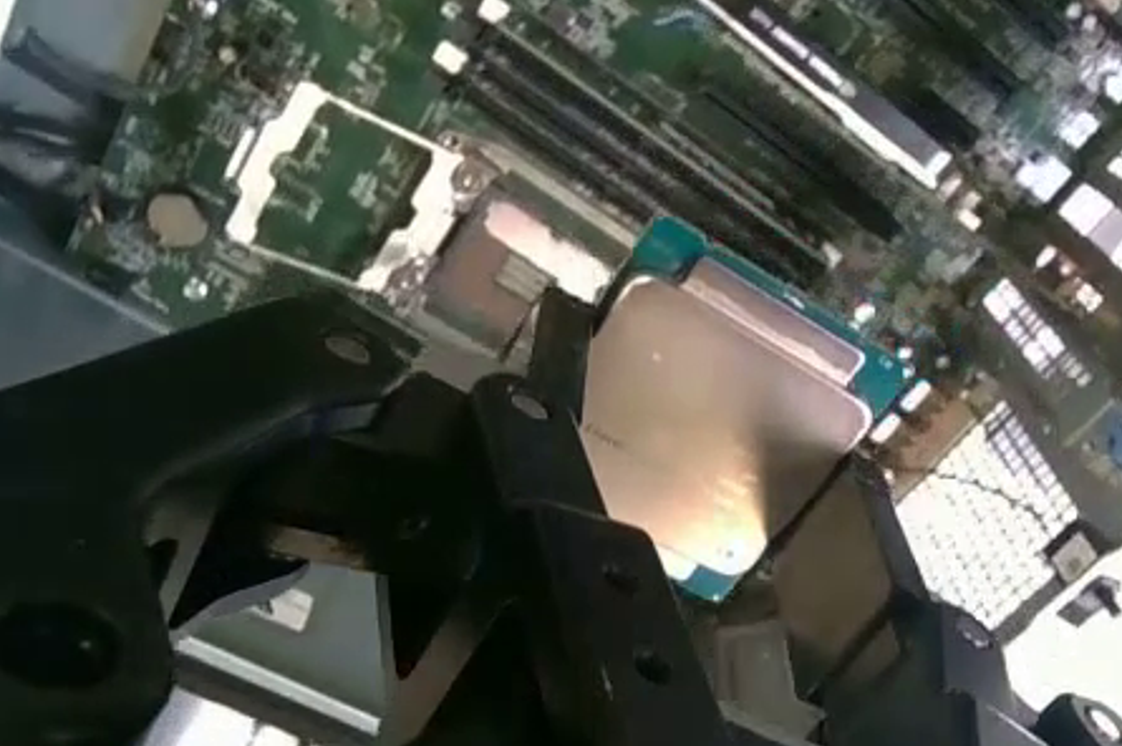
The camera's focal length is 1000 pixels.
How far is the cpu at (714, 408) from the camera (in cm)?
14.9
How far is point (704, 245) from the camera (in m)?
0.136
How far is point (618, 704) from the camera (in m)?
0.073
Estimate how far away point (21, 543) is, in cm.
6.6
